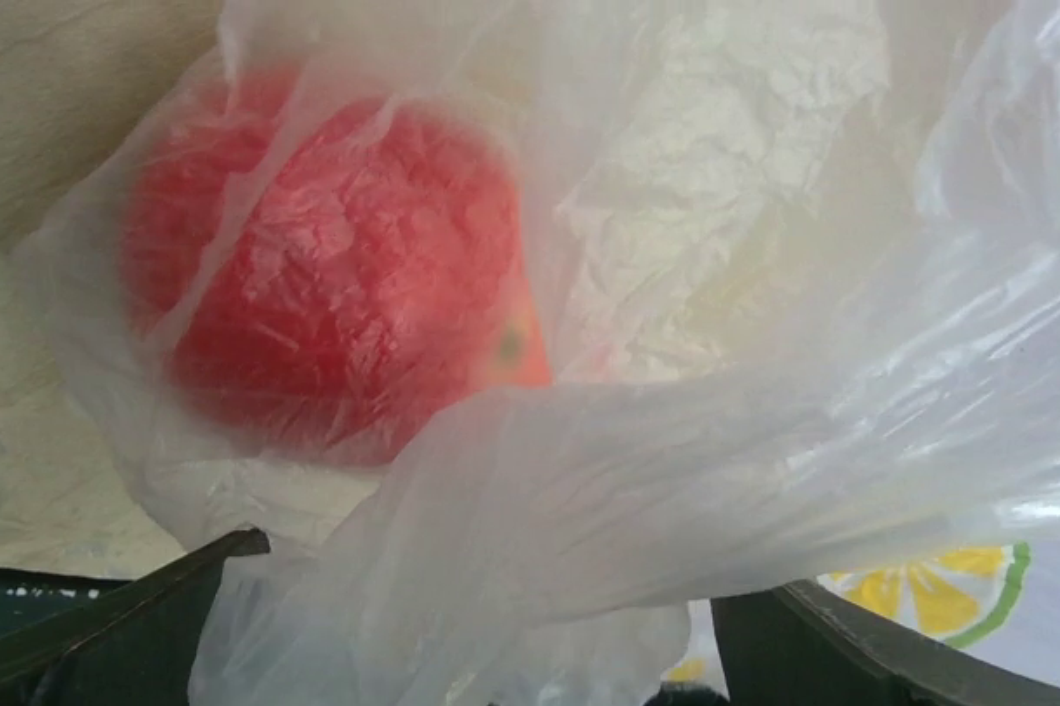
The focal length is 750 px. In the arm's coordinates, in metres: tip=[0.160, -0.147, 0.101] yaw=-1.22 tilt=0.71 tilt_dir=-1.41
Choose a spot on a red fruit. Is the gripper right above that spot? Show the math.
Red fruit: at (388, 225)
Where the gripper would land: (485, 546)
Gap right in the image ≈ 0.016 m (measured in the arm's xy plane; from this camera angle, the point appears left of the landing spot)
Gap up in the image ≈ 0.042 m
Image right, in the arm's axes = (cos(yaw), sin(yaw)) = (cos(-1.22), sin(-1.22)) = (0.344, -0.939)
Image up, in the arm's axes = (-sin(yaw), cos(yaw)) = (0.939, 0.344)
Move = gap right * image right + gap up * image up = 0.016 * (0.344, -0.939) + 0.042 * (0.939, 0.344) = (0.045, -0.001) m
Goal = tip + move = (0.160, -0.147) + (0.045, -0.001) = (0.205, -0.148) m
Distance to move = sqrt(0.045^2 + (-0.001)^2) = 0.045 m
Lined up (within 0.02 m)? 0.045 >= 0.02, so no
